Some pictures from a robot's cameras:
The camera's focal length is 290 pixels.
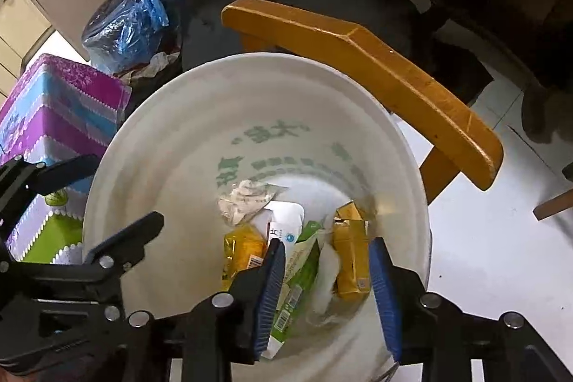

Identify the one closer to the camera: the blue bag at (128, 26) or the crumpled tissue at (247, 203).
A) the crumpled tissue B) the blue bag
A

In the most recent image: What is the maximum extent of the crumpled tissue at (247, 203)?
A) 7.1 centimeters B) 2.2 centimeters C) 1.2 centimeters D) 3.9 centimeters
A

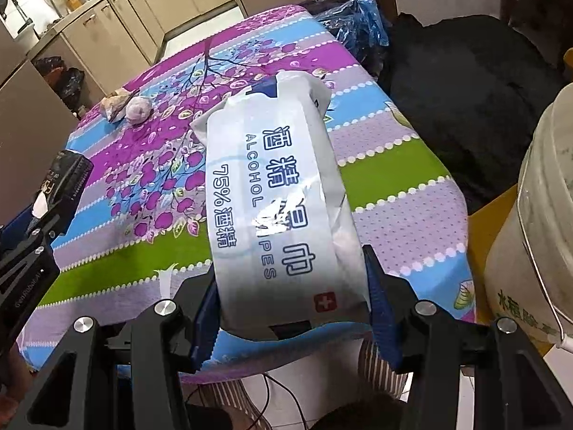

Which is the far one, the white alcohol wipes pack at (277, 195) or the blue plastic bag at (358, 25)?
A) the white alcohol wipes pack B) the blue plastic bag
B

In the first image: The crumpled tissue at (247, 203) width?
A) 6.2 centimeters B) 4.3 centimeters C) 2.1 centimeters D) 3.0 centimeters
B

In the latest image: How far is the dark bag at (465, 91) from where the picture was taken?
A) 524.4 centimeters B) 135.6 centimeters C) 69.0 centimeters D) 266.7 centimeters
C

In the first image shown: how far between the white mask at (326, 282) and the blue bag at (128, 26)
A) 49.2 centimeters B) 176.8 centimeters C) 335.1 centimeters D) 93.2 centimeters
D

